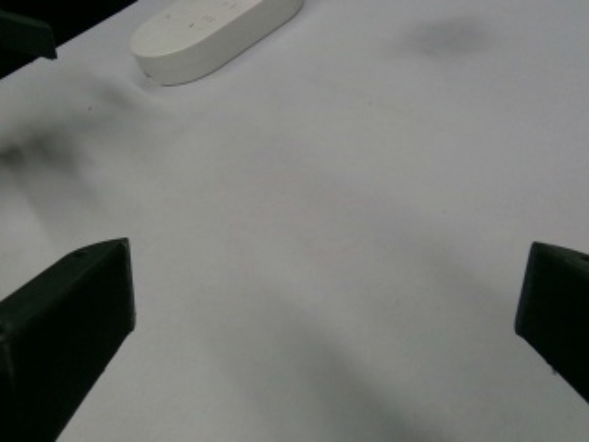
<question>Can you see whether pixel column 6, row 129 or pixel column 146, row 146 is farther from the camera? Answer in JSON.</question>
<answer>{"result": "pixel column 6, row 129"}</answer>
<question>What's the camera depth reading for pixel column 13, row 310? [mm] Roughly is fine. Answer in JSON.</question>
<answer>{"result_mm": 63}</answer>
<question>Between pixel column 387, row 406 and pixel column 569, row 205, what's closest to the camera? Answer in JSON.</question>
<answer>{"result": "pixel column 387, row 406"}</answer>
<question>Pixel column 466, row 330 is how far from the camera? [mm] Roughly is fine. Answer in JSON.</question>
<answer>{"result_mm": 167}</answer>
<question>Distance from pixel column 569, row 205 to pixel column 361, row 314? [mm] Roughly is fine. Answer in JSON.</question>
<answer>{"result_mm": 110}</answer>
<question>How much distance separates the camera from pixel column 361, row 314? [mm] Roughly is fine. Answer in JSON.</question>
<answer>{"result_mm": 182}</answer>
<question>Length of the straight line joining pixel column 387, row 406 and pixel column 466, row 330? [mm] Roughly is fine. Answer in JSON.</question>
<answer>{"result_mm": 45}</answer>
<question>What is the true 3D distance from pixel column 13, row 310 to pixel column 146, row 146? [mm] Roughly is fine. Answer in JSON.</question>
<answer>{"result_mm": 266}</answer>
